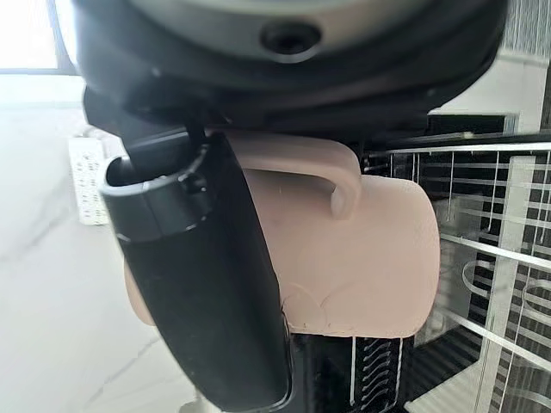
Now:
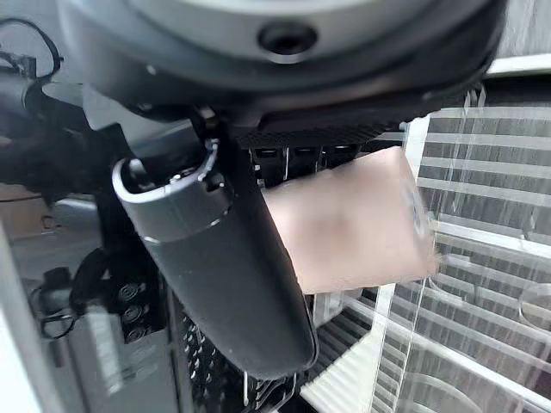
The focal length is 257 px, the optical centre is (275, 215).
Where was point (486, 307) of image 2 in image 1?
out of view
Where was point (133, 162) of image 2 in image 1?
on the gripper
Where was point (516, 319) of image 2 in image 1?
out of view
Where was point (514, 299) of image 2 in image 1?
out of view
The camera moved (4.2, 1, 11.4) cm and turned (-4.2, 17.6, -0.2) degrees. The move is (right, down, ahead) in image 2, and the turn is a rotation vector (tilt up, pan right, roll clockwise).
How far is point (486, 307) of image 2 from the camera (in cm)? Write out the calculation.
Match in image 1: out of view, so can't triangulate
Depth by eye ≈ 51.2 cm
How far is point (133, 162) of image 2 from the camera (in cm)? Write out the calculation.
Match in image 1: it moves with the camera, so can't triangulate
Depth by eye ≈ 5.7 cm
